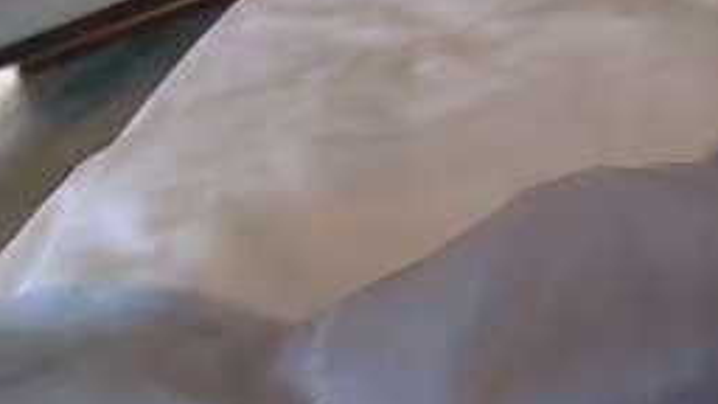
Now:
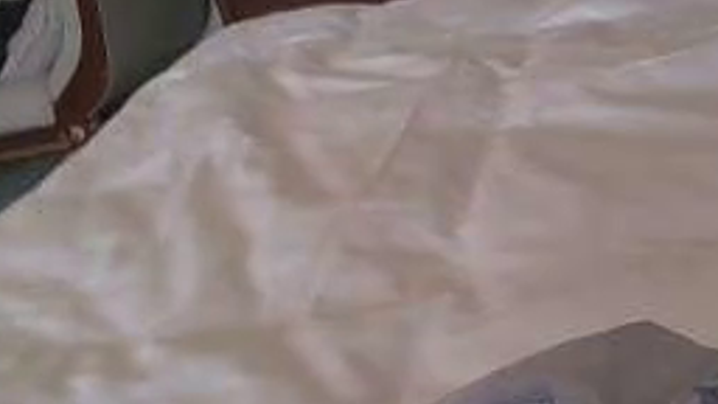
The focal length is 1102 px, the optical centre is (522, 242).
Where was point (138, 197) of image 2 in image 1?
out of view
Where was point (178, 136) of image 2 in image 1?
out of view
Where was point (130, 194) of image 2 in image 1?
out of view
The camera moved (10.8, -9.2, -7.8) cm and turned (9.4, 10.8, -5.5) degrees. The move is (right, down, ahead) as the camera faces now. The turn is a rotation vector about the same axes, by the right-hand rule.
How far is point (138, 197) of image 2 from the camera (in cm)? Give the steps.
In image 1: out of view, so can't triangulate
Depth ~ 97.9 cm
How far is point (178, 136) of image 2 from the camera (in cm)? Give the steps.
In image 1: out of view, so can't triangulate
Depth ~ 113.0 cm
